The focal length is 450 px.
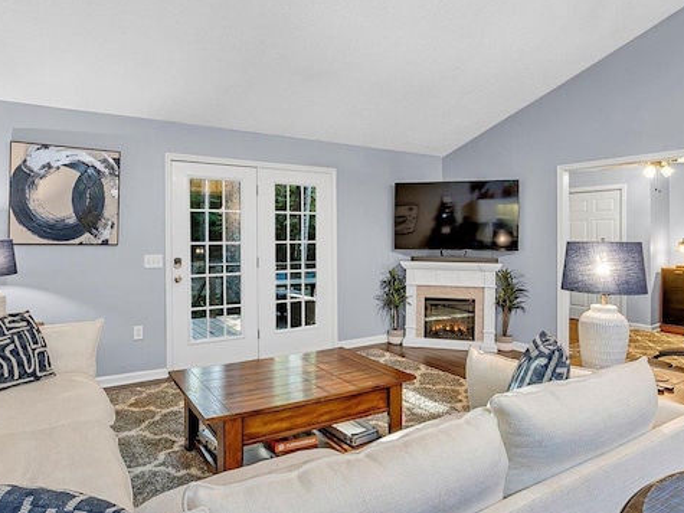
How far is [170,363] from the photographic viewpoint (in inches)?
155

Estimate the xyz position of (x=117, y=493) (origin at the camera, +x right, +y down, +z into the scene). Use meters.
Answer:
(-0.72, 0.75, 1.39)

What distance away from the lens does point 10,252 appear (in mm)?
2828

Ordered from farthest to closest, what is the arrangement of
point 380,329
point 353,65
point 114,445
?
1. point 380,329
2. point 353,65
3. point 114,445

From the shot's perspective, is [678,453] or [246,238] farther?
[246,238]

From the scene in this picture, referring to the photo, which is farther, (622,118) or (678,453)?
(622,118)

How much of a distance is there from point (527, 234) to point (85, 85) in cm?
445

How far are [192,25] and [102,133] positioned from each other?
1.33m

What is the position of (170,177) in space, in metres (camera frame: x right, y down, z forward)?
(-1.54, -0.70, 3.87)

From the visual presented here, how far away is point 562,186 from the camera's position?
472 centimetres

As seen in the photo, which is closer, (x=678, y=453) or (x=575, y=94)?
(x=678, y=453)

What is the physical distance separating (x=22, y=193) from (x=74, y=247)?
54cm

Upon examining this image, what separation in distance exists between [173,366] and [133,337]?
46cm

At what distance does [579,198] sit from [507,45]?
141 inches

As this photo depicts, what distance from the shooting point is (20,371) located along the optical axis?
7.33 ft

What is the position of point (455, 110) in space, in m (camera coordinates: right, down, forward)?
(1.15, -1.51, 4.69)

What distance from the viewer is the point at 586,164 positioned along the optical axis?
4.52 m

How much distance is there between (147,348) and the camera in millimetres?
3813

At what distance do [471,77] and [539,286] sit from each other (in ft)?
7.44

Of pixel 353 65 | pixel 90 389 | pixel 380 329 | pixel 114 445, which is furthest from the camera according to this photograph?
pixel 380 329

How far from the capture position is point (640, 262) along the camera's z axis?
2.42 metres

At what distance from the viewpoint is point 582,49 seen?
4117 millimetres

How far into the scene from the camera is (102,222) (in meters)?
3.53
